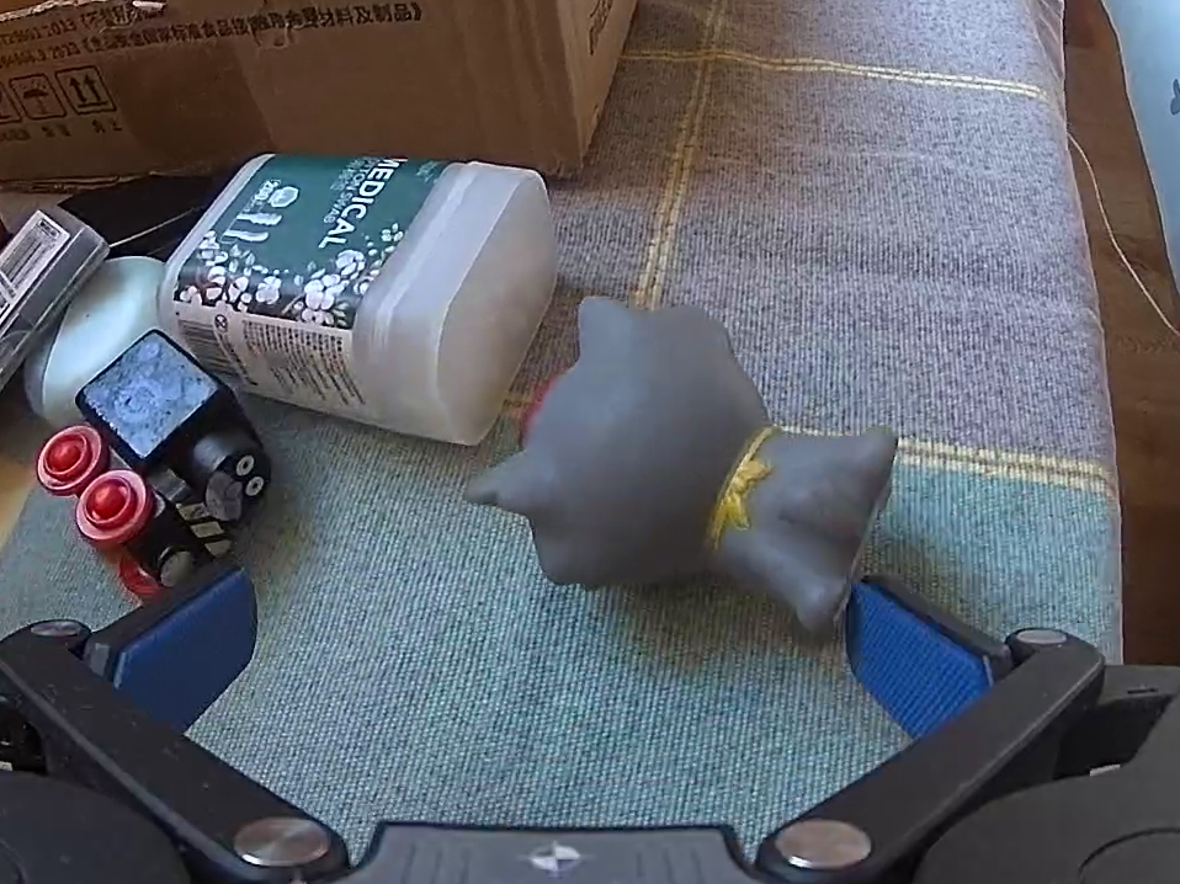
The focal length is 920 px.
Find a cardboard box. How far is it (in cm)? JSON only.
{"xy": [164, 28], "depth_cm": 24.2}
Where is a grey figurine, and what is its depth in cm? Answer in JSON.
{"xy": [657, 467], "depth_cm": 16.2}
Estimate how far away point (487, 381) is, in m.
0.205
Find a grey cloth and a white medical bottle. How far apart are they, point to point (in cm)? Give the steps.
Grey cloth: at (828, 155), depth ≈ 26.4 cm
White medical bottle: at (362, 289), depth ≈ 19.2 cm
Difference in the image plane ≈ 13.2 cm
Depth difference = 26.4 - 19.2 = 7.2 cm
Total distance = sqrt(difference in the image plane^2 + depth difference^2) = sqrt(13.2^2 + 7.2^2) = 15.0 cm
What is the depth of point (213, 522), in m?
0.195
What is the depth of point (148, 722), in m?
0.070
